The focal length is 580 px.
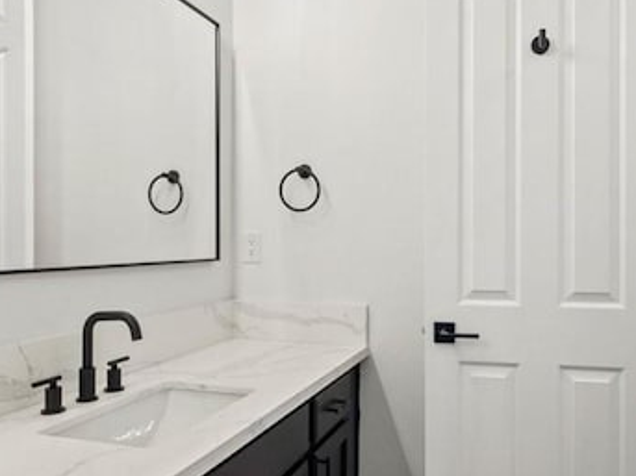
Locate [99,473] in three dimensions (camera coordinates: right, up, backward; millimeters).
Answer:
(-368, -401, -1009)

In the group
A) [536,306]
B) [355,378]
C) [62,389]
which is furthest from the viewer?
[355,378]

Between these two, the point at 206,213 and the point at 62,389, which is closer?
the point at 62,389

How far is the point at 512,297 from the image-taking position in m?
1.79

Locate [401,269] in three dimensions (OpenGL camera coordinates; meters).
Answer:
(0.32, -0.12, -2.16)

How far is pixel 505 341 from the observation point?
1785 mm

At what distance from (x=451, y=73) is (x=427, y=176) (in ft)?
1.12

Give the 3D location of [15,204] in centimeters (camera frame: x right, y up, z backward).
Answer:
(-70, 8, -143)

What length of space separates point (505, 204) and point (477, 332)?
1.37ft

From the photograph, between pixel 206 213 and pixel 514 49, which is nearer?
pixel 514 49

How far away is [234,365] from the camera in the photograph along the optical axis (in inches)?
73.1

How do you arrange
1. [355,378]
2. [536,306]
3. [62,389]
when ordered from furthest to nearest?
[355,378] > [536,306] > [62,389]

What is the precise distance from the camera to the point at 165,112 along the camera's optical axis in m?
2.01

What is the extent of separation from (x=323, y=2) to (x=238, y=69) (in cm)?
44

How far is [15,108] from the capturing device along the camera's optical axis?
1433 millimetres

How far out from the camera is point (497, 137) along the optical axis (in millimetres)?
1812

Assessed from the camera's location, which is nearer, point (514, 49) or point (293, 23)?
point (514, 49)

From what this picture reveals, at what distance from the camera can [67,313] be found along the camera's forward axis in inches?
62.2

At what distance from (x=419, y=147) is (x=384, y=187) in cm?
20

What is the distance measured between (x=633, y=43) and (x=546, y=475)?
1359 millimetres

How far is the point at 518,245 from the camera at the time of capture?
179 centimetres

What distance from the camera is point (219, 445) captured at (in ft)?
3.73

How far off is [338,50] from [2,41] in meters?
1.21
